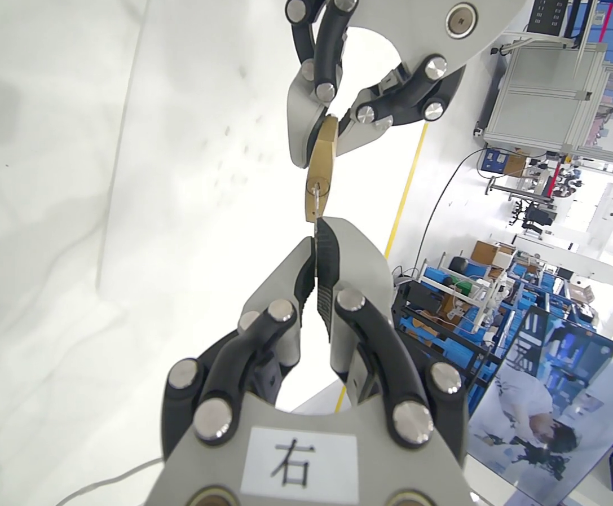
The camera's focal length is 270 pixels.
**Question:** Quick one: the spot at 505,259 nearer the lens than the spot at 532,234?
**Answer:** yes

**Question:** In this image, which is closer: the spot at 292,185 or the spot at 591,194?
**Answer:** The nearer one is the spot at 292,185.

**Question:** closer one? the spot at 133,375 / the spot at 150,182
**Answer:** The spot at 150,182, it seems.

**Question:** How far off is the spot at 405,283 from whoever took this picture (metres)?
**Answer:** 2.3 meters.

